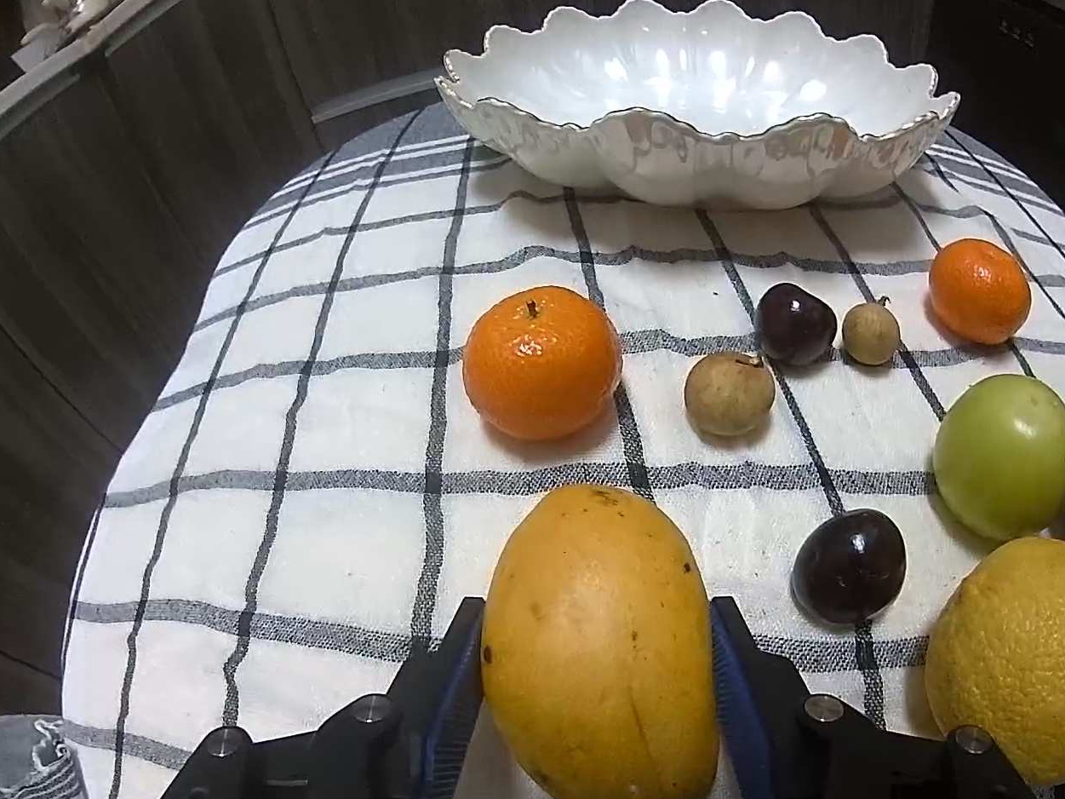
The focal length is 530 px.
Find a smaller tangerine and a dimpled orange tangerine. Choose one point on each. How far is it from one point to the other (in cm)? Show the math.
Smaller tangerine: at (980, 290), depth ~ 15.1 cm
Dimpled orange tangerine: at (541, 363), depth ~ 13.6 cm
Gap across the image ~ 16.6 cm
Depth gap = 15.1 - 13.6 = 1.5 cm
Distance = sqrt(gap across the image**2 + depth gap**2) = sqrt(16.6**2 + 1.5**2) = 16.7 cm
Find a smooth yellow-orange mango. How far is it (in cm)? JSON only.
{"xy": [601, 665], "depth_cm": 9.0}
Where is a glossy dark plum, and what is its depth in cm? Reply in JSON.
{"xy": [848, 567], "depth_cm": 11.1}
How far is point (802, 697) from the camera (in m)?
0.077
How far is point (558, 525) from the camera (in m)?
0.108
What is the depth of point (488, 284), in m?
0.205
